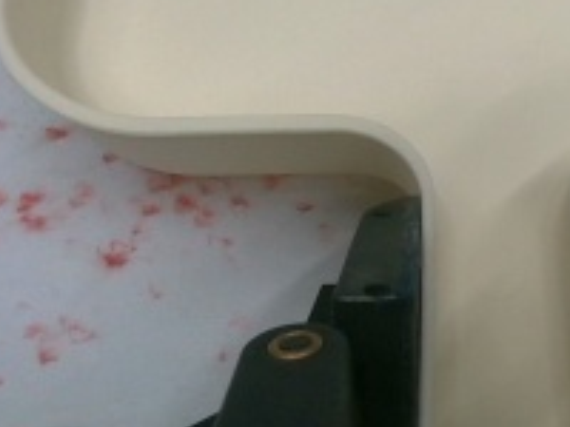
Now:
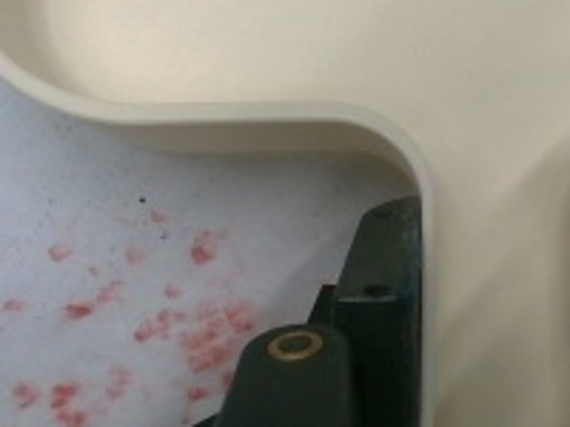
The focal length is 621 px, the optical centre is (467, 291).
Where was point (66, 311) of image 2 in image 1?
[46, 134]
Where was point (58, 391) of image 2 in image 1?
[25, 199]
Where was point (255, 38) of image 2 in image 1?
out of view
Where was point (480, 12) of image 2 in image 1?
out of view
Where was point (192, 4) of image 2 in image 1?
out of view
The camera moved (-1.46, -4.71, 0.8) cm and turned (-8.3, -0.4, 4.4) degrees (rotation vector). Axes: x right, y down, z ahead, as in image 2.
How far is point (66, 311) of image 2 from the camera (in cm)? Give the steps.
Same point in image 1: (46, 134)
Lens distortion: small
Corrected for the turn = (46, 134) rotated by (8.3, 0.4, -4.4) degrees = (19, 70)
Disparity in y = 70 - 311 = -241 px
Pixels from centre = 70 - 291 = -221 px
Depth = (focal length × move down - pixels from centre × move ahead) / disparity = (621 × (-4.71) - (-221) × 0.8) / (-241) = (-2924.91 - (-176.8)) / (-241) = -2748.11 / (-241) = 11.4 cm
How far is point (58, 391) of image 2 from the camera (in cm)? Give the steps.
Same point in image 1: (25, 199)
Lens distortion: small
Corrected for the turn = (25, 199) rotated by (8.3, 0.4, -4.4) degrees = (10, 141)
Disparity in y = 141 - 391 = -250 px
Pixels from centre = 141 - 291 = -150 px
Depth = (focal length × move down - pixels from centre × move ahead) / disparity = (621 × (-4.71) - (-150) × 0.8) / (-250) = (-2924.91 - (-120)) / (-250) = -2804.91 / (-250) = 11.2 cm
